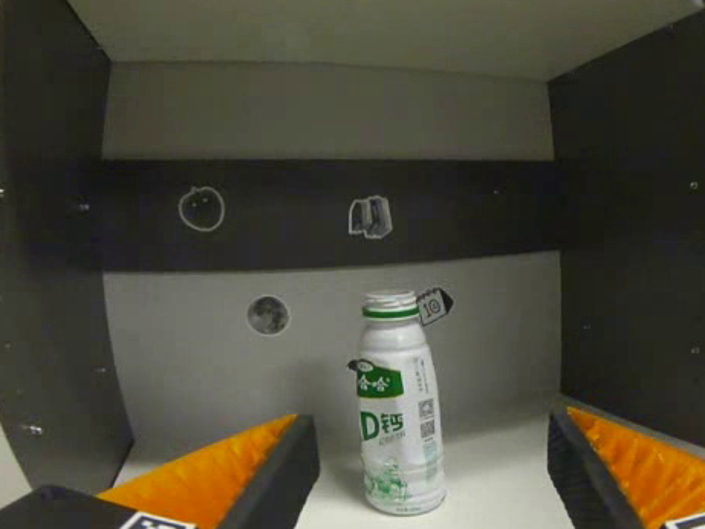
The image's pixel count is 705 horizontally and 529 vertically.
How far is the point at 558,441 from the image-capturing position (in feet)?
0.459

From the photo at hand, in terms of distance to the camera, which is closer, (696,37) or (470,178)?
(696,37)

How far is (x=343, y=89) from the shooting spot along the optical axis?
1.523 feet

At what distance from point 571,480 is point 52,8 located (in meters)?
0.407

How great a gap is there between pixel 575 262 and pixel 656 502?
459mm

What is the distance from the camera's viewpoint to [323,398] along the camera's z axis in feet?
1.624

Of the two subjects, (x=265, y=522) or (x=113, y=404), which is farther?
(x=113, y=404)

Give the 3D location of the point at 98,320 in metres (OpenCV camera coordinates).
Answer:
(-0.236, 0.066, 0.411)

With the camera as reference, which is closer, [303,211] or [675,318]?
[675,318]

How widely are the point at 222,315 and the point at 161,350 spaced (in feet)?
0.254

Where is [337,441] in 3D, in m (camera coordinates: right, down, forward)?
(-0.022, 0.215, 0.496)

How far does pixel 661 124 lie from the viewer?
1.143 ft

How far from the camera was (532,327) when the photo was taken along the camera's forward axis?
0.538m

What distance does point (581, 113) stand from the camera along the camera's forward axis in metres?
0.458

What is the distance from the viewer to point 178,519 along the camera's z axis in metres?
0.099

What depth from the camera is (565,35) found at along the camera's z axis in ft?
1.206

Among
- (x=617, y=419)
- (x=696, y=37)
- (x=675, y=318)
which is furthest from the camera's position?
(x=617, y=419)

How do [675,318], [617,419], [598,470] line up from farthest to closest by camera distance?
[617,419], [675,318], [598,470]

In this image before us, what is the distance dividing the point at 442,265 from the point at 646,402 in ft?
0.880

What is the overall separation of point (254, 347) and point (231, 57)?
0.323 m

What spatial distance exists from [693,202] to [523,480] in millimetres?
311

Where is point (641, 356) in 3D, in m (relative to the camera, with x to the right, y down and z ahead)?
(0.273, 0.113, 0.410)

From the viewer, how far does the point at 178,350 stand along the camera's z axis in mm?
462
